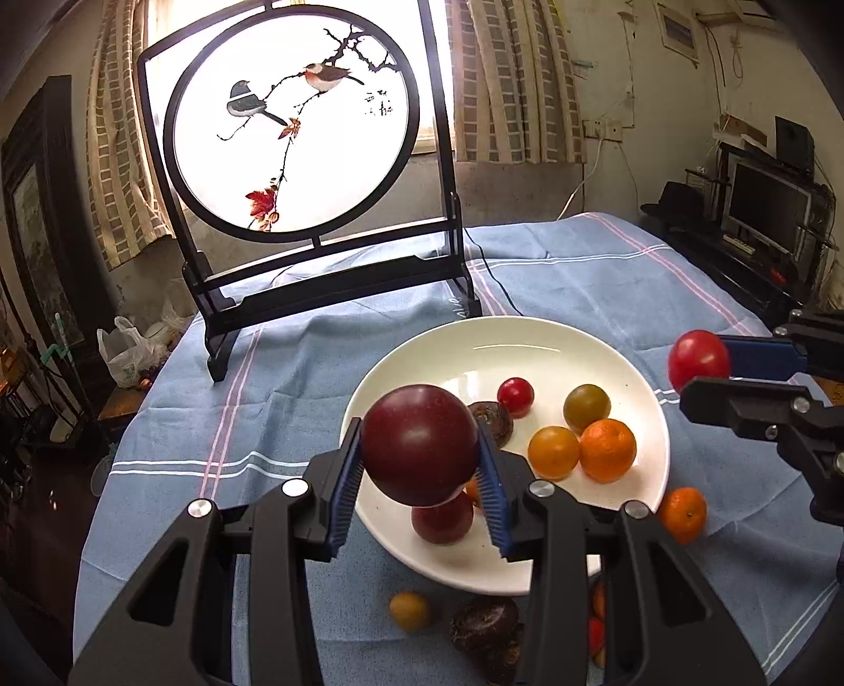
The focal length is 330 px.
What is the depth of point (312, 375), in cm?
34.0
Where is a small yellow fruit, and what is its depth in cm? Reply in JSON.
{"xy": [409, 606], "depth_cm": 14.3}
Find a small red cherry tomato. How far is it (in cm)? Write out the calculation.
Position in the image: (514, 394)
Endpoints: (506, 406), (530, 383)
Size in pixels = sqrt((530 - 506)^2 + (406 - 383)^2) = 33 px
Physical size: about 2.7 cm
Depth = focal length * physical size / size in pixels = 330 * 2.7 / 33 = 27.0 cm
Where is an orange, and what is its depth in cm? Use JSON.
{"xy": [607, 444], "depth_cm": 18.3}
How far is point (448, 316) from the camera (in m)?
0.404
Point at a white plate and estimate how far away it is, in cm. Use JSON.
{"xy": [467, 355], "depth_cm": 31.3}
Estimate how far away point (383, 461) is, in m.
0.092
